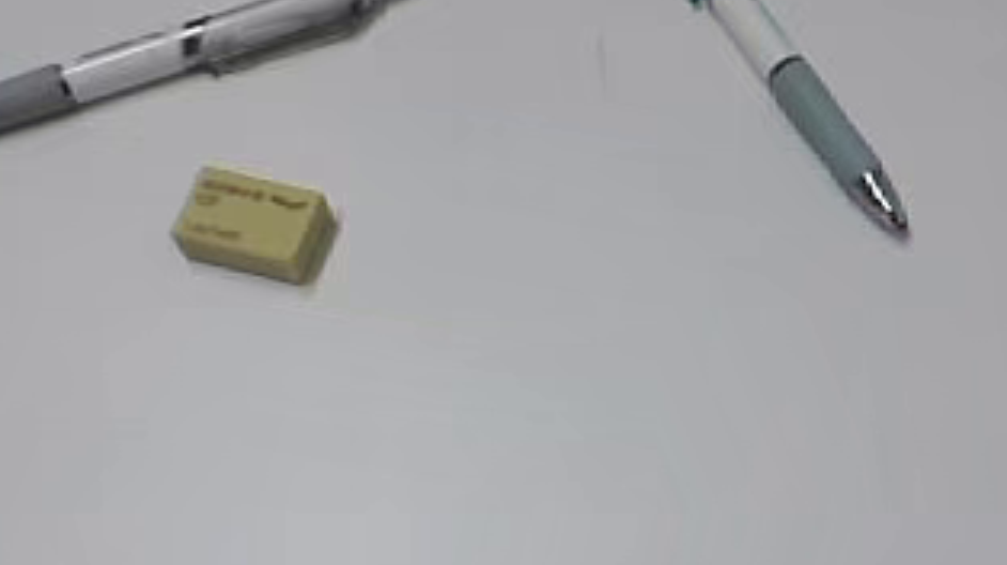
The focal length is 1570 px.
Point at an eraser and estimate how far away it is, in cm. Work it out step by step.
Position in the image: (258, 223)
Endpoints: (181, 208), (331, 243)
Span in the image = √((331 − 181)² + (243 − 208)²) = 154 px
Actual span ≈ 3.7 cm
Distance = focal length × actual span ÷ span in the image = 1570 × 3.7 ÷ 154 = 37.7 cm
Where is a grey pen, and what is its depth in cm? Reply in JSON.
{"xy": [142, 56], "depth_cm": 40.8}
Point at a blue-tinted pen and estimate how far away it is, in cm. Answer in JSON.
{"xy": [761, 30], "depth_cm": 40.8}
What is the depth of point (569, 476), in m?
0.364
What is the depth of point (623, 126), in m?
0.406
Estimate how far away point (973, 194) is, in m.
0.395
